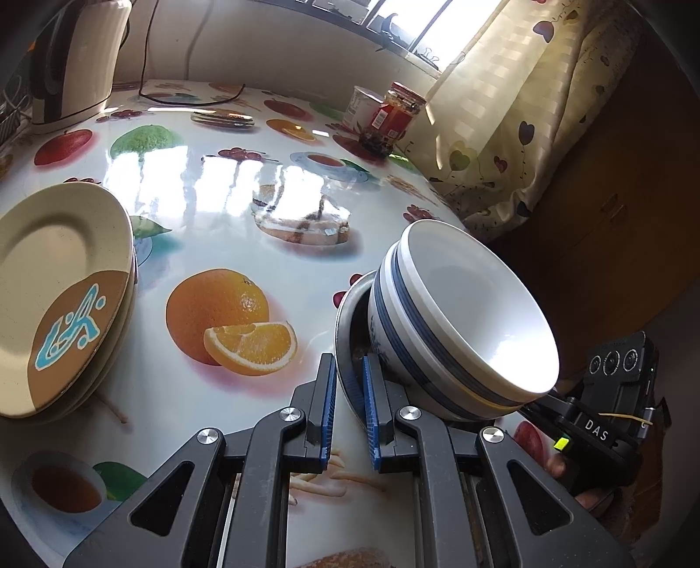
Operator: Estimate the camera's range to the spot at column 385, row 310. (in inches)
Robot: roughly 4.3 inches
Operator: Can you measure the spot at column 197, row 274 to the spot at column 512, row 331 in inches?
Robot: roughly 7.9 inches
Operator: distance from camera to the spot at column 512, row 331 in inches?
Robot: roughly 5.6 inches
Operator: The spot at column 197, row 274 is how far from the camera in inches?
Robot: roughly 5.9 inches
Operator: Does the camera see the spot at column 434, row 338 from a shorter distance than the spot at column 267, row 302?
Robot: yes
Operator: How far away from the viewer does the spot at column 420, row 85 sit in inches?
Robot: roughly 20.9 inches
